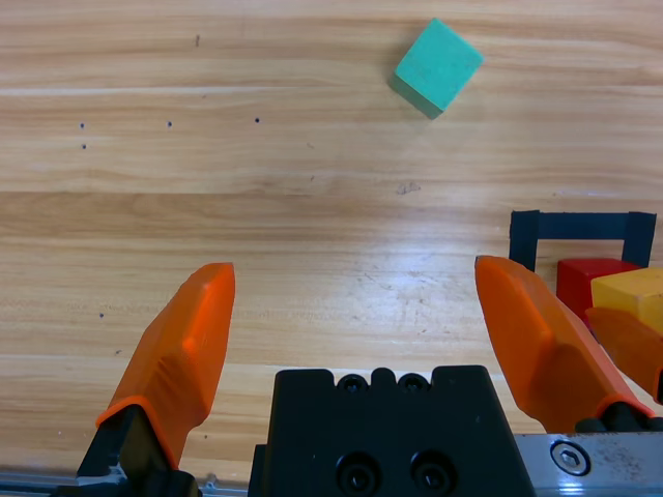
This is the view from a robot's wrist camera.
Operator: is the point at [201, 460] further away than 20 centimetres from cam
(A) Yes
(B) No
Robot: (A) Yes
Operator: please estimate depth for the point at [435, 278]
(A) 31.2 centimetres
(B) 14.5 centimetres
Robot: (A) 31.2 centimetres
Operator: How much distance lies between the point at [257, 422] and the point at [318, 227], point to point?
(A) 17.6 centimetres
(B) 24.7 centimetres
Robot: (A) 17.6 centimetres
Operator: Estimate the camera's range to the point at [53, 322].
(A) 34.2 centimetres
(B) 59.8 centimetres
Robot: (A) 34.2 centimetres
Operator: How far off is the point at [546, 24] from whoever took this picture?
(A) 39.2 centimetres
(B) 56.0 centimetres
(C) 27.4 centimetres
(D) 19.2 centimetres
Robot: (C) 27.4 centimetres
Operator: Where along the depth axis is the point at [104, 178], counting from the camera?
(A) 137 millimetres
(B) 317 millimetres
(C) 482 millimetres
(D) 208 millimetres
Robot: (B) 317 millimetres
